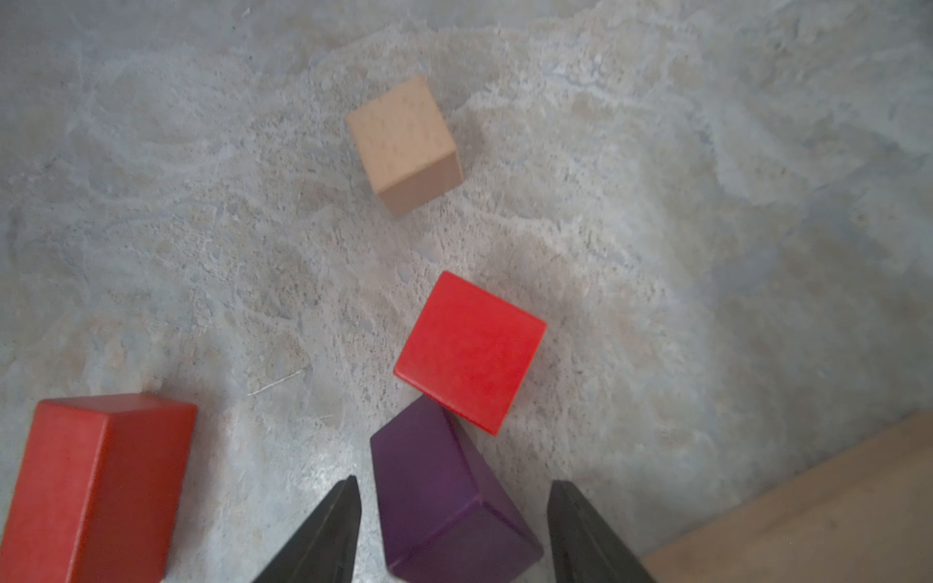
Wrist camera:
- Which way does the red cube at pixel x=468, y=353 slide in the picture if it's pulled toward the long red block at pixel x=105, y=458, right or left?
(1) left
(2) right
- (1) left
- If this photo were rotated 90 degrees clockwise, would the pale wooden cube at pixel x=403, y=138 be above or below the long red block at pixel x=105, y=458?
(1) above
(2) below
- (2) below
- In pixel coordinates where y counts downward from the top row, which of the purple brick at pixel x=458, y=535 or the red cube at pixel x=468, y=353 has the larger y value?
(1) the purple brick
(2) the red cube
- (1) the purple brick
